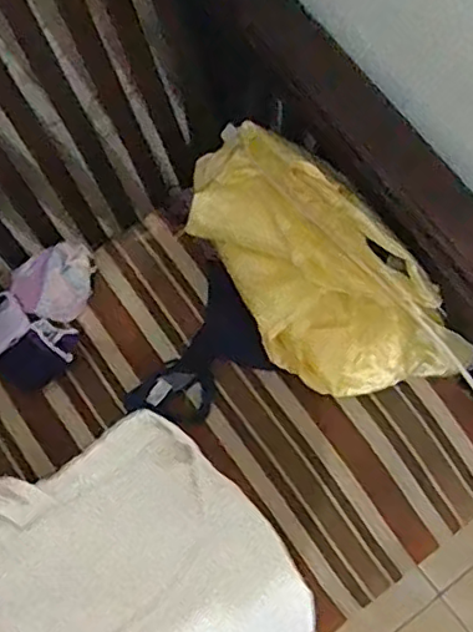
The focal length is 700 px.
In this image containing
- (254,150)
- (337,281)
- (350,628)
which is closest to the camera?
(337,281)

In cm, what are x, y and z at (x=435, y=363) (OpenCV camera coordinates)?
(21.2, 5.1, 73.7)

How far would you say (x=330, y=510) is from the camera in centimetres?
73.6

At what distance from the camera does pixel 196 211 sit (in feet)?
2.353

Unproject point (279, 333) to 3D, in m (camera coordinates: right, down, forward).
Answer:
(0.042, 0.018, 0.682)

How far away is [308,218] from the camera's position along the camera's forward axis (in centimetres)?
67.8

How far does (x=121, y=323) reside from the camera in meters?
0.781

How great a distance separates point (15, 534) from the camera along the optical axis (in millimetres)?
308

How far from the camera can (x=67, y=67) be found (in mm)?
694

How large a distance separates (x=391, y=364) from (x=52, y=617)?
0.494 metres

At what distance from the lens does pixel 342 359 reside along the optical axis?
721 mm

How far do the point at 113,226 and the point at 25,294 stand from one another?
134 millimetres

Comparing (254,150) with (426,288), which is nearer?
(426,288)

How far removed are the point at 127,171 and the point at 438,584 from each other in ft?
2.557

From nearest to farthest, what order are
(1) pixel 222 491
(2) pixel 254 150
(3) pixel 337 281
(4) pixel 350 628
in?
(1) pixel 222 491 → (3) pixel 337 281 → (2) pixel 254 150 → (4) pixel 350 628

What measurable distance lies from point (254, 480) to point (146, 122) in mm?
399

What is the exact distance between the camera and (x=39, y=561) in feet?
1.004

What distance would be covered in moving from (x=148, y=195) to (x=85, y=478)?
1.733ft

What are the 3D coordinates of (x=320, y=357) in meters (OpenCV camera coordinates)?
(0.087, 0.043, 0.718)

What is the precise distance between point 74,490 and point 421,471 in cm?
49.8

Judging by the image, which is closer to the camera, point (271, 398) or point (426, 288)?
point (426, 288)

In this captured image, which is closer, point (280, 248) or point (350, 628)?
point (280, 248)

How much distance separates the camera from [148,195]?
0.817 meters
